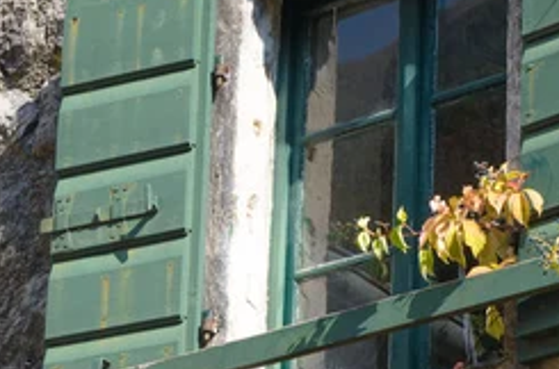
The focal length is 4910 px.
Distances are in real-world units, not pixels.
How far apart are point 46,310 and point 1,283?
1.18 ft

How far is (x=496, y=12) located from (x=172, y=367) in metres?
1.12

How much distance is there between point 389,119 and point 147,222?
0.56 meters

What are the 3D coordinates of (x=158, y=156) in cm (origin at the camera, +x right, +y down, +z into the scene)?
(-24, -6, 987)

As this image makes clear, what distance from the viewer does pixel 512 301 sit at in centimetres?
886

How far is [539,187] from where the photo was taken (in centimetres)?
896

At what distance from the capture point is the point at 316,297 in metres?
9.85

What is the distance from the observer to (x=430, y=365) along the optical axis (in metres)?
9.43

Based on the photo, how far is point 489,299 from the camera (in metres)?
8.70

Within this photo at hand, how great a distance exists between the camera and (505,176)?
8818 mm

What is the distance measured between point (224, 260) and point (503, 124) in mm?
618

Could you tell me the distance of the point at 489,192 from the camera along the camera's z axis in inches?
346

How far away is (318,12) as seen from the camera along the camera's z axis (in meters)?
10.3

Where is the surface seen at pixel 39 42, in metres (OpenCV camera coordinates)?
(-0.52, -0.31, 10.62)

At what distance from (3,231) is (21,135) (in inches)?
9.6

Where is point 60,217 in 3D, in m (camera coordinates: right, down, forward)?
(-0.44, 0.07, 9.96)

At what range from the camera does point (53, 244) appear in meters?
9.93

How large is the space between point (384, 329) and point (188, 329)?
0.76m
